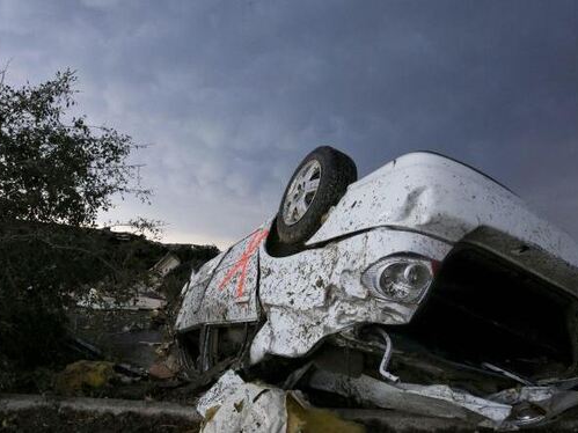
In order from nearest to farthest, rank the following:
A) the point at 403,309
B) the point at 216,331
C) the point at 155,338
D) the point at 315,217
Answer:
the point at 403,309, the point at 315,217, the point at 216,331, the point at 155,338

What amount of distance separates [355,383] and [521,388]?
844mm

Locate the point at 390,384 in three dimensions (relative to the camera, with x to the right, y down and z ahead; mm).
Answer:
(484, 799, 2705)

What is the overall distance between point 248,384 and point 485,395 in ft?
3.72

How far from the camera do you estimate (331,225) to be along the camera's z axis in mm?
2853

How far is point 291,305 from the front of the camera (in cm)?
287

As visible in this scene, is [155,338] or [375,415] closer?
[375,415]

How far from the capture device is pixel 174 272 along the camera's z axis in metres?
7.93

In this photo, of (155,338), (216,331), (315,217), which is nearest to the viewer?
(315,217)

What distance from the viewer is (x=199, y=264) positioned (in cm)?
687

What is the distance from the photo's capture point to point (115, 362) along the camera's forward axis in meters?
5.64

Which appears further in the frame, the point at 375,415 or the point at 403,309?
the point at 375,415

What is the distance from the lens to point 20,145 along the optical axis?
6074 mm

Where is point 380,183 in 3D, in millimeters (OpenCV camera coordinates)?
(448, -161, 2793)

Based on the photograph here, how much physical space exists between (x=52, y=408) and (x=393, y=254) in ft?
9.11

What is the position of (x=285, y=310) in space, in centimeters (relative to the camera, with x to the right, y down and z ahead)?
(-2, 48, 293)

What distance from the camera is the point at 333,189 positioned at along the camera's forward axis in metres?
3.08

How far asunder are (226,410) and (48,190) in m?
4.16

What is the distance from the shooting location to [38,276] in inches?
199

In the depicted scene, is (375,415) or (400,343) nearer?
(400,343)

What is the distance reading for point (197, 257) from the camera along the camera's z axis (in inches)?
501

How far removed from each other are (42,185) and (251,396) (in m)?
4.29

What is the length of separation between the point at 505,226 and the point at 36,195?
4.90 m
